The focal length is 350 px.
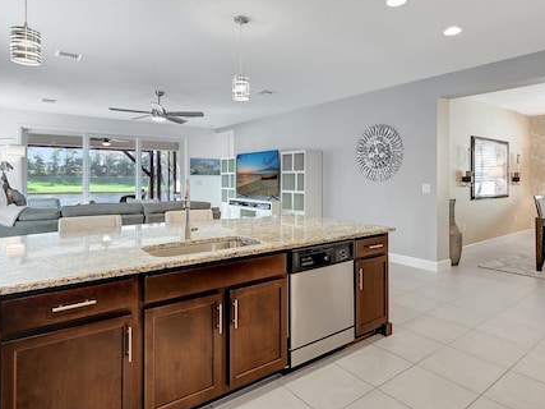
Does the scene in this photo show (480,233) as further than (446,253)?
Yes

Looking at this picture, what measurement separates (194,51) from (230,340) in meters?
2.99

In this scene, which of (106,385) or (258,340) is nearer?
(106,385)

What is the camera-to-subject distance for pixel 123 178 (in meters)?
8.52

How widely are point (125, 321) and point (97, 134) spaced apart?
752 centimetres

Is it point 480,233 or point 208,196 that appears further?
point 208,196

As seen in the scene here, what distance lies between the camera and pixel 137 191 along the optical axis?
858 cm

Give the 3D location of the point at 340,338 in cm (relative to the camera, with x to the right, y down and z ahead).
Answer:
(50, 97, 259)

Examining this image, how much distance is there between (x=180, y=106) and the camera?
673 centimetres

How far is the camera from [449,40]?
10.7ft

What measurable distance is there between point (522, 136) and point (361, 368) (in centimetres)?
708

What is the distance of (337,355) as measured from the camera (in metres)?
2.62

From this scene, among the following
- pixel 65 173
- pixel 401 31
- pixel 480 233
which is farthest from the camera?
pixel 65 173

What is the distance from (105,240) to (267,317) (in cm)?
116

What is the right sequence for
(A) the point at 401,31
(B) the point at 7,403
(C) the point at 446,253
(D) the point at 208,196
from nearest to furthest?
(B) the point at 7,403 → (A) the point at 401,31 → (C) the point at 446,253 → (D) the point at 208,196

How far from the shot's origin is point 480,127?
598 centimetres

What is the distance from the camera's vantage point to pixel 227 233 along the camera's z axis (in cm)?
262

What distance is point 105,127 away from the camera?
815 centimetres

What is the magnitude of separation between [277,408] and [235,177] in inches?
256

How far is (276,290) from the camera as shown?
2.23 metres

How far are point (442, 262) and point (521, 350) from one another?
222 cm

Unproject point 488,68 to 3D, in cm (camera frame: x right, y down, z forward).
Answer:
(258, -163, 391)

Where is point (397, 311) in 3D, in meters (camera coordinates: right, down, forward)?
(1.23, 1.03, 3.41)
